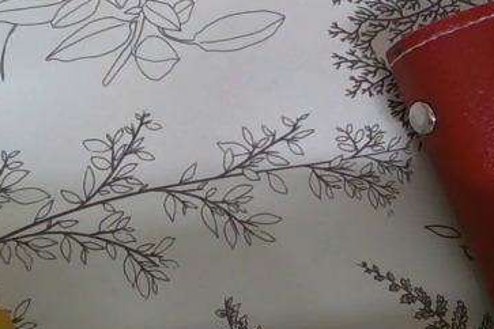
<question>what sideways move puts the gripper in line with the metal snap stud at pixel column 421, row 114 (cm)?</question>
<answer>right by 3.1</answer>
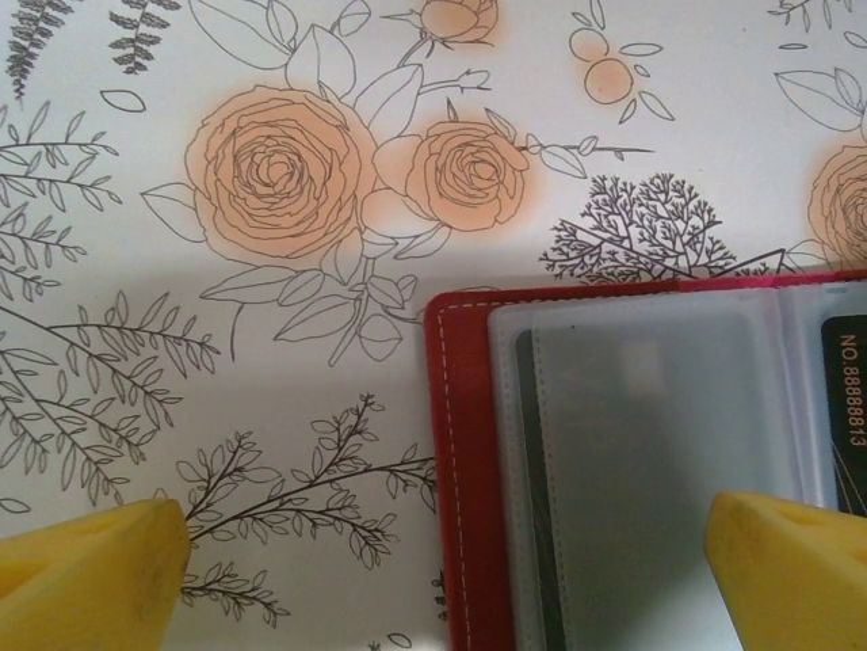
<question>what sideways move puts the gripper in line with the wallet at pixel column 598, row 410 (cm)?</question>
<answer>right by 3.1</answer>
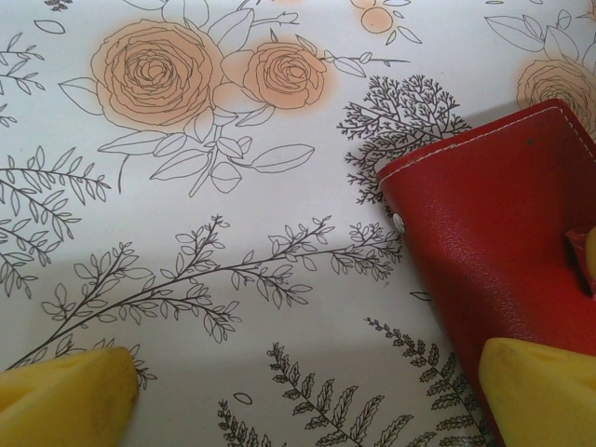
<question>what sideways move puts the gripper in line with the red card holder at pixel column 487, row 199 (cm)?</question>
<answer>right by 5.2</answer>
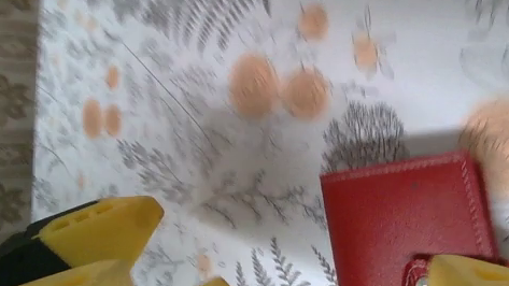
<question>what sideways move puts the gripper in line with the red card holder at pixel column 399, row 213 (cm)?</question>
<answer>right by 5.3</answer>
